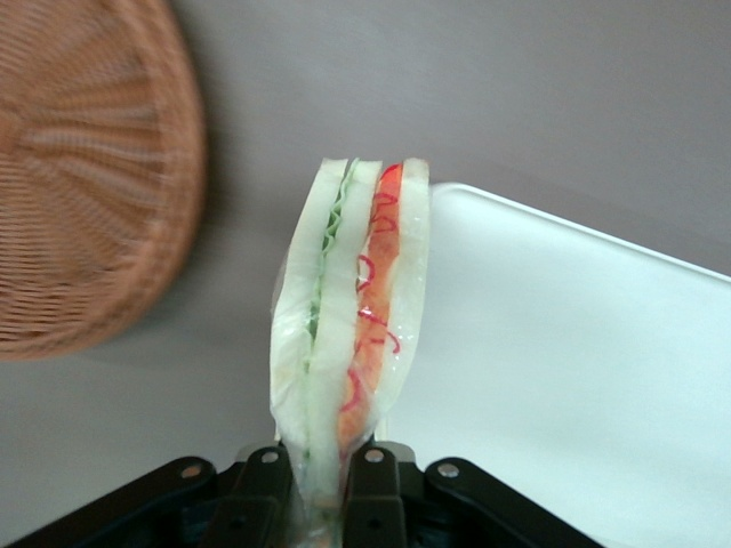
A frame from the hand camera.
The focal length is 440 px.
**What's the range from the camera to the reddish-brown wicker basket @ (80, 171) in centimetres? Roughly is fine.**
29 cm.

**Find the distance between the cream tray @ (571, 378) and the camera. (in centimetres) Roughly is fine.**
I'd say 34 cm.

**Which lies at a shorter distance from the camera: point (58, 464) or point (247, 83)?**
Point (247, 83) is nearer.

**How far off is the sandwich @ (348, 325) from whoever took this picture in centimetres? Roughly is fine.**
It's about 14 cm away.

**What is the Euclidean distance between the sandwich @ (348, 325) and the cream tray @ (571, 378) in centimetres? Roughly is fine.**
Around 26 cm.

